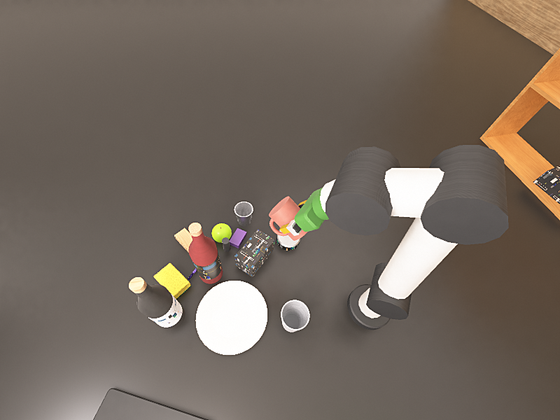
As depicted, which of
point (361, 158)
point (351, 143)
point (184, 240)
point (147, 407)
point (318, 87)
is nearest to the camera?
point (361, 158)

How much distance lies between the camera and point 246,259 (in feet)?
2.816

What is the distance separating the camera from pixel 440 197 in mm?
372

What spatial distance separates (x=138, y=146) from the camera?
1204 mm

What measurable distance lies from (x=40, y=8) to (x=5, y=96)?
103.5 cm

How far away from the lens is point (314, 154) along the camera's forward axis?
1263mm

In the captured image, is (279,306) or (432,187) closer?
(432,187)

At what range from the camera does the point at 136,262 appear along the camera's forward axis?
0.907 meters

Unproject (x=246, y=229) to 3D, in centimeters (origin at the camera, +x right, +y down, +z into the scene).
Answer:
(-12.5, 7.5, 101.0)

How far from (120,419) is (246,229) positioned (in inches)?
24.64

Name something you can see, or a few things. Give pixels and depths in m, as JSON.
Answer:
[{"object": "block", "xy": [238, 238], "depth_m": 0.965}, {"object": "sponge", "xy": [173, 281], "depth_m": 0.844}, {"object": "box", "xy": [254, 253], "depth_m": 0.872}, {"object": "cup", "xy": [243, 211], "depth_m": 1.016}]

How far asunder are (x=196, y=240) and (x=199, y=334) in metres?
0.305

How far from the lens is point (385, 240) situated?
103.1cm

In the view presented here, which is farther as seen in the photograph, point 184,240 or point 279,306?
point 184,240

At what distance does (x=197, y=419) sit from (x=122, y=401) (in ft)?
0.652

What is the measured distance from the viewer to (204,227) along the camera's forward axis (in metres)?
1.003

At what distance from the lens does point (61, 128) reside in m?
1.231

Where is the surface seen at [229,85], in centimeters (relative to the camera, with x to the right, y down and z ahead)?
(-28.6, -70.0, 151.7)
